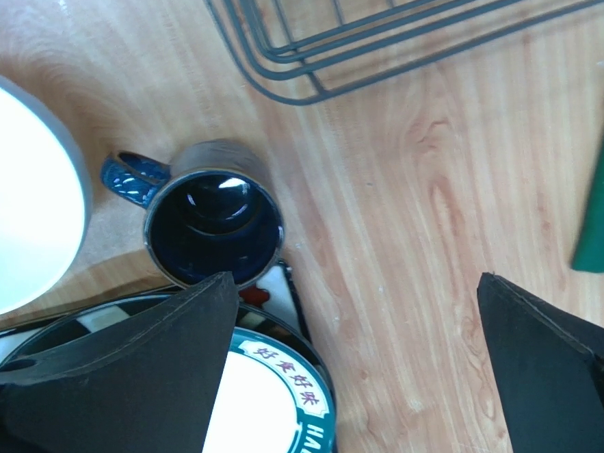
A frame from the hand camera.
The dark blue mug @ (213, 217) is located 0.137m from the end effector's fingertips.
